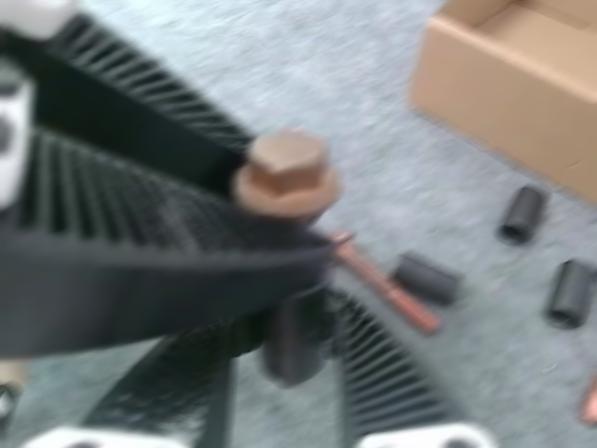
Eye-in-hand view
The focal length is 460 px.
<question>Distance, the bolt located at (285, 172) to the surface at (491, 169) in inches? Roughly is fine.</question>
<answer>about 10 inches</answer>
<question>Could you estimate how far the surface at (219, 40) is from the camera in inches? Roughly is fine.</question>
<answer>about 14 inches</answer>
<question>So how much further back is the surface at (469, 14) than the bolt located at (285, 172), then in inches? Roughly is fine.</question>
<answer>about 11 inches</answer>
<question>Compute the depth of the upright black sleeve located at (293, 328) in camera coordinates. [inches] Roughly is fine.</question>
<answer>about 5 inches</answer>
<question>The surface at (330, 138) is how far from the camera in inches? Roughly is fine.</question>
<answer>about 12 inches</answer>
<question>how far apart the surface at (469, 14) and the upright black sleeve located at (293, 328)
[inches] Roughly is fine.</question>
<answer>about 13 inches</answer>
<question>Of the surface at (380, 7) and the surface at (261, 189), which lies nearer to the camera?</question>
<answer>the surface at (261, 189)</answer>
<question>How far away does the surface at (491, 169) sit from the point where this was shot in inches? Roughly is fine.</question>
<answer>about 12 inches</answer>
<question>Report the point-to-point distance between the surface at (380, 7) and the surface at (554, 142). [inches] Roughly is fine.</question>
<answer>about 8 inches</answer>
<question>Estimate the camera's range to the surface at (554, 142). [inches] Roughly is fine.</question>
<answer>about 11 inches</answer>
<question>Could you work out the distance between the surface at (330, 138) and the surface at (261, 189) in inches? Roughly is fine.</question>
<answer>about 9 inches</answer>
